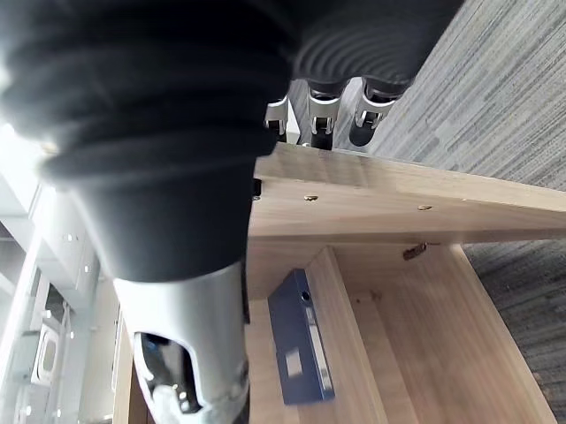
* **distance between the spot at pixel (210, 253) and the spot at pixel (424, 47) (cm):** 8.0
* **spatial distance the spot at pixel (317, 14) to the spot at pixel (256, 106) (cm):** 2.6
* **the spot at pixel (256, 106) distance from viewpoint (cm):** 6.4
* **depth at the spot at pixel (210, 253) (cm):** 6.7
* **measured depth of the spot at pixel (317, 14) (cm):** 6.2
